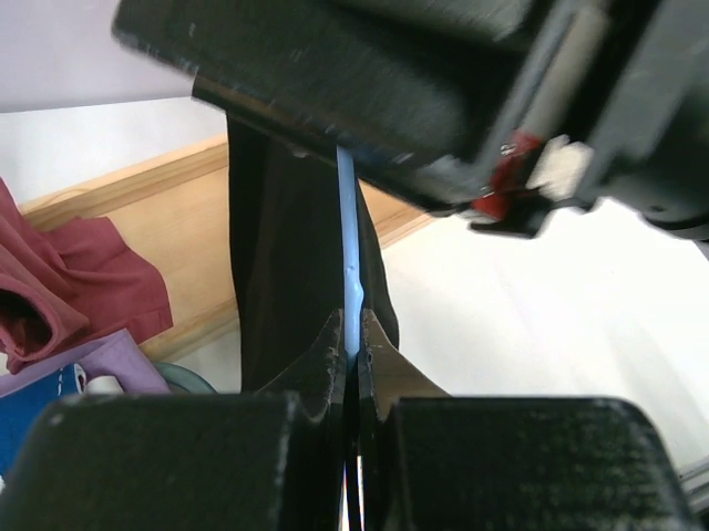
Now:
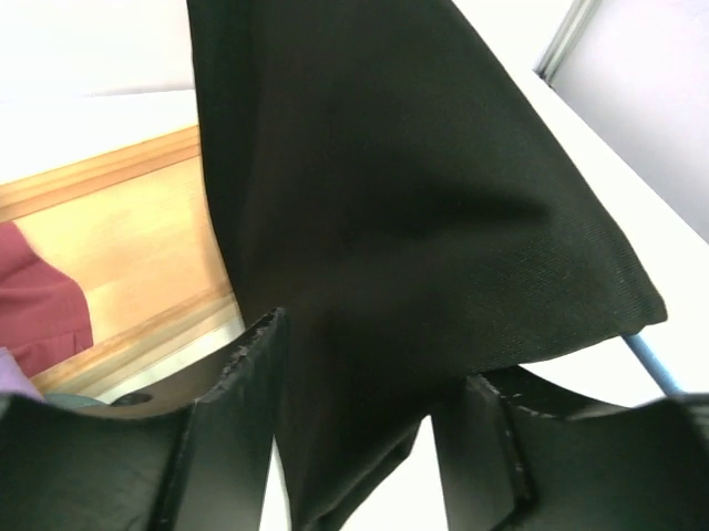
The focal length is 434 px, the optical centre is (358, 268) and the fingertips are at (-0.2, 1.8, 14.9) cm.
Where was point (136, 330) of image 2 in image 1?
[209, 313]
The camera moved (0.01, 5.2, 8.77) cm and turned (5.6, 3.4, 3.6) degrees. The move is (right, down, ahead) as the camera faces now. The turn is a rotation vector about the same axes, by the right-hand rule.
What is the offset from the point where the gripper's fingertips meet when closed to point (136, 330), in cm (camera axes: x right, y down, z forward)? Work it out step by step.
Same point in image 1: (209, 313)
Lens distortion: small
Without the rotation = (209, 313) rotated by (-5.6, -3.4, -3.6) degrees = (181, 369)
Parallax in x = 181 − 136 = 45 px
Pixels from centre = 181 − 358 = -177 px
Depth = (focal length × move right − pixels from centre × move ahead) / parallax = (434 × 0.01 − (-177) × 8.77) / 45 = (4.34 − (-1552.29)) / 45 = 1556.63 / 45 = 34.6 cm
Right of the camera = (x − centre x) × depth / focal length = (136 − 358) × 34.6 / 434 = -17.7 cm
Down from the camera = (y − centre y) × depth / focal length = (330 − 268) × 34.6 / 434 = 4.9 cm
From the fingertips = (right, down, depth) − fingertips = (-17.7, 4.9, 34.6) − (-0.2, 1.8, 14.9) = (-17.5, 3.1, 19.7) cm
Is that point where the fingertips would close? no
